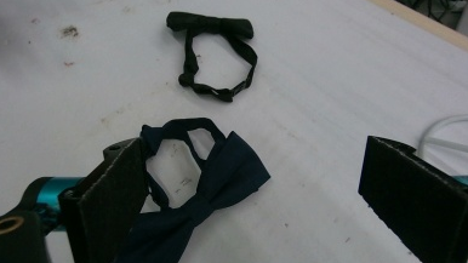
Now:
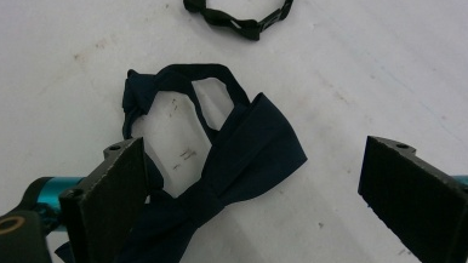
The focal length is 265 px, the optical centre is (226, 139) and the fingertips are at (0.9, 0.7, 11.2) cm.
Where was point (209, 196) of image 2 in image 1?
[202, 202]
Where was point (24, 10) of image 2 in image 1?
[66, 91]
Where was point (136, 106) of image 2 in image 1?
[148, 148]
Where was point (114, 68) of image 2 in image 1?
[130, 126]
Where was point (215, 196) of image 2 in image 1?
[206, 202]
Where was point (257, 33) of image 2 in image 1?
[230, 97]
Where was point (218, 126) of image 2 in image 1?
[205, 157]
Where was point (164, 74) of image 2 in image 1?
[167, 126]
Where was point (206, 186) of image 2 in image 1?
[200, 195]
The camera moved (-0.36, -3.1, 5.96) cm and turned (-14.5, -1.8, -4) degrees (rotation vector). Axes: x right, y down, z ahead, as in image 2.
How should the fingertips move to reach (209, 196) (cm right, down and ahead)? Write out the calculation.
Match in image 1: (202, 202)
Lens distortion: small
Corrected for the turn = (202, 202) rotated by (14.5, 1.8, 4) degrees = (209, 132)
Shift in y = 132 − 196 = -64 px
Pixels from centre = 132 − 139 = -7 px
Depth = (focal length × move down − pixels from centre × move ahead) ÷ shift = (265 × (-3.1) − (-7) × 5.96) ÷ (-64) = (-821.5 − (-41.72)) ÷ (-64) = -779.78 ÷ (-64) = 12.2 cm
Right of the camera = (x − centre x) × depth ÷ focal length = (209 − 226) × 12.2 ÷ 265 = -0.8 cm
Down from the camera = (y − centre y) × depth ÷ focal length = (196 − 139) × 12.2 ÷ 265 = 2.6 cm
Offset = (right, down, depth) − fingertips = (-0.8, 2.6, 12.2) − (0.9, 0.7, 11.2) = (-1.7, 1.9, 1.0) cm
Between the fingers? no
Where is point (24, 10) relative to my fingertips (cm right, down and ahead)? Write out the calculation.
Match in image 1: (66, 91)
Lens distortion: small
Corrected for the turn = (66, 91) rotated by (14.5, 1.8, 4) degrees = (70, 6)
Shift in x = 70 − 24 = 46 px
Pixels from centre = 70 − 226 = -156 px
Depth = (focal length × move right − pixels from centre × move ahead) ÷ shift = (265 × (-0.36) − (-156) × 5.96) ÷ 46 = (-95.4 − (-929.76)) ÷ 46 = 834.36 ÷ 46 = 18.1 cm
Right of the camera ≈ -13.9 cm
Down from the camera ≈ -9.0 cm
Offset = (right, down, depth) − fingertips = (-13.9, -9.0, 18.1) − (0.9, 0.7, 11.2) = (-14.8, -9.7, 6.9) cm
Between the fingers? no
